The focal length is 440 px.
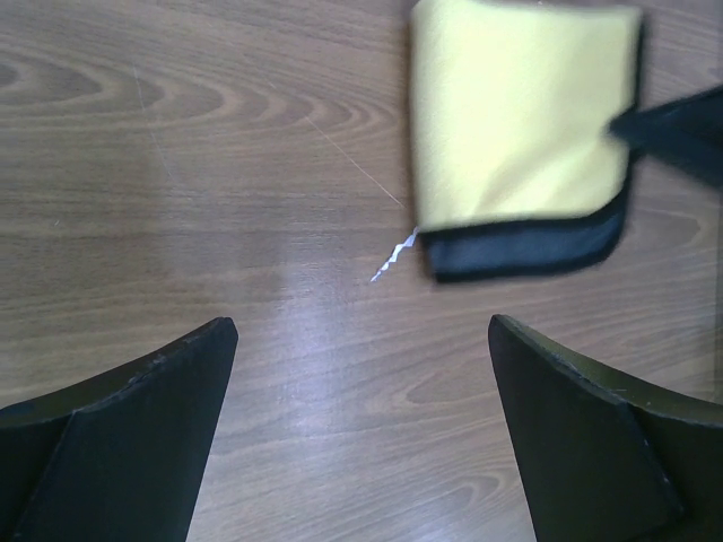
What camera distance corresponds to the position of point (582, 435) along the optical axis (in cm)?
8.6

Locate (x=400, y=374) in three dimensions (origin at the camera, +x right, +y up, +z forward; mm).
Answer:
(21, -62, 258)

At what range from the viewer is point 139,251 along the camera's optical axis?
0.19 m

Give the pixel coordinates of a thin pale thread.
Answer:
(392, 259)

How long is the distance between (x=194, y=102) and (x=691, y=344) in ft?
1.56

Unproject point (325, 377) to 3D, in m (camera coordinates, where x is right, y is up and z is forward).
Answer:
(-0.020, -0.058, 0.235)

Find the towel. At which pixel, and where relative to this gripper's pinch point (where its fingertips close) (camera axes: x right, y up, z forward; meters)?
(520, 124), offset (0.103, 0.110, 0.134)

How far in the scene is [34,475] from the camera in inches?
2.34

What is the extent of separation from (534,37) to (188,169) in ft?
0.76

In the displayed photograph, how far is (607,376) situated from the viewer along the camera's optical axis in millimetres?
89

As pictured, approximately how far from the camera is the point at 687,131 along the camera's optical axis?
232 millimetres

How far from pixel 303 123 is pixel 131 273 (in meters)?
0.11

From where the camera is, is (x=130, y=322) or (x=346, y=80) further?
(x=346, y=80)

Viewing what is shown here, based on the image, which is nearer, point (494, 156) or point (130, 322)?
point (130, 322)

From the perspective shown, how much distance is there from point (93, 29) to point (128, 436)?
6.88 inches

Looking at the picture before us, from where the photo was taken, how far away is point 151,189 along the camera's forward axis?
0.629 feet

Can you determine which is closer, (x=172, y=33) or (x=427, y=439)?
(x=172, y=33)

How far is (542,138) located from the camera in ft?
0.96

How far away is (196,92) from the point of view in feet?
0.65
